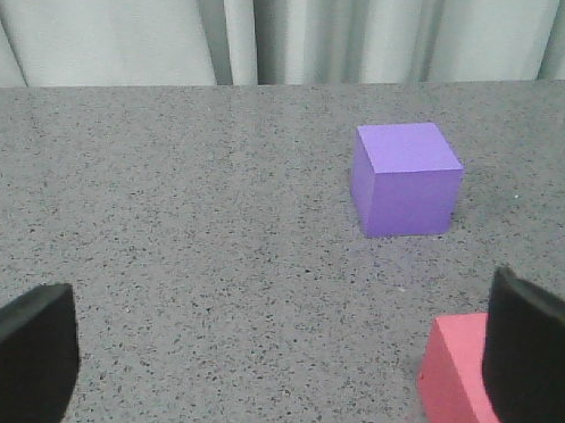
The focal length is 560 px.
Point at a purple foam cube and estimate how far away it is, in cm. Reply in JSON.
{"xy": [406, 168], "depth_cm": 37.8}
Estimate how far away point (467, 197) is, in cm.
45.0
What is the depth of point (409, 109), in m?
0.558
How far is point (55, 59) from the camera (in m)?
0.576
